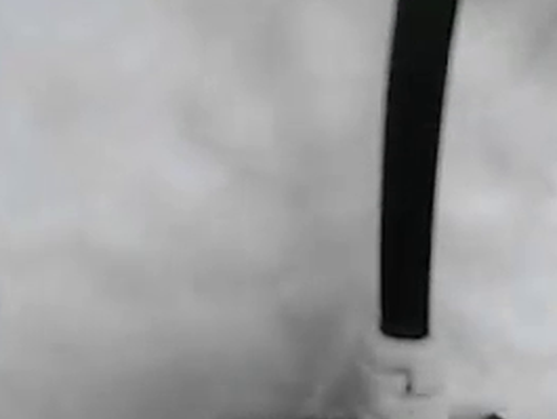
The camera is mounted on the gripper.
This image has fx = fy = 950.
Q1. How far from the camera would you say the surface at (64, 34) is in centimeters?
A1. 9.8

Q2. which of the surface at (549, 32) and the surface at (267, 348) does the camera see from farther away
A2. surface at (267, 348)

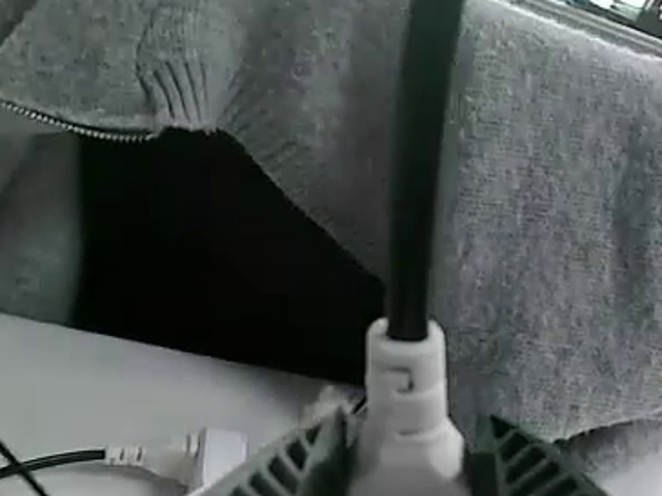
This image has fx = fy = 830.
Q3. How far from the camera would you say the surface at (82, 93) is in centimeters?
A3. 35.7

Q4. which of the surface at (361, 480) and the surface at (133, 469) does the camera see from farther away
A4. surface at (133, 469)

